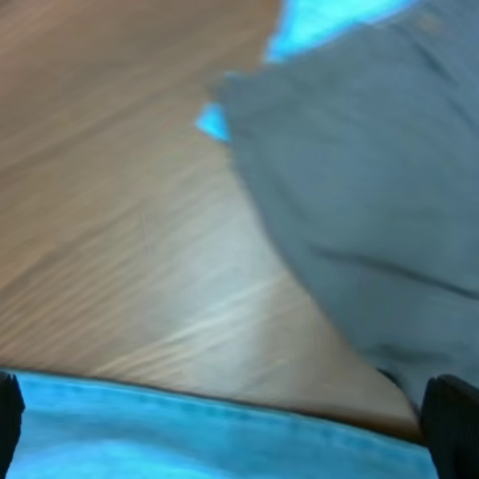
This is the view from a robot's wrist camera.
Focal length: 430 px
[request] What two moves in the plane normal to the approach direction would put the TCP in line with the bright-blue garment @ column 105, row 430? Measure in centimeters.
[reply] left 11 cm and down 25 cm
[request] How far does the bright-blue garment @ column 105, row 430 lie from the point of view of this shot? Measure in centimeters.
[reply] about 39 cm
